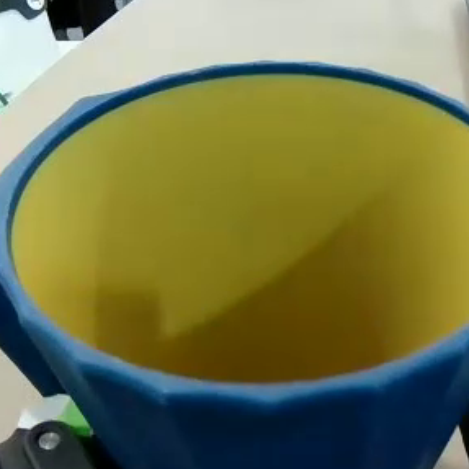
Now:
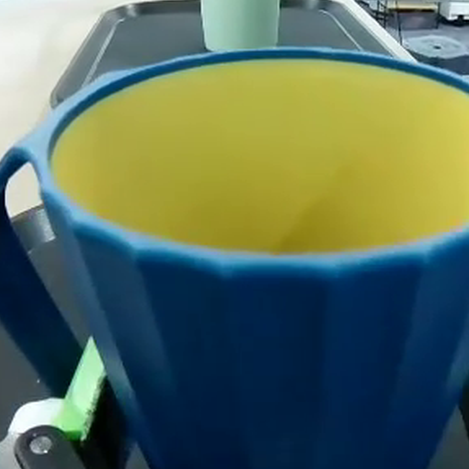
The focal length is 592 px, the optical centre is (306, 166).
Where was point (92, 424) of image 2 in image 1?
on the gripper
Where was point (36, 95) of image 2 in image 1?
hidden
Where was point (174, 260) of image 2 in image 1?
on the gripper
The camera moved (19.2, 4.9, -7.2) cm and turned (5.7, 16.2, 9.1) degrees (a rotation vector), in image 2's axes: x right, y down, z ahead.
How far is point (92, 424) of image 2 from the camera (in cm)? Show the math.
Same point in image 1: it moves with the camera, so can't triangulate
Depth by eye ≈ 9.4 cm
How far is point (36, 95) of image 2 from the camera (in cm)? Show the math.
Same point in image 1: hidden, so can't triangulate
Depth by eye ≈ 43.4 cm
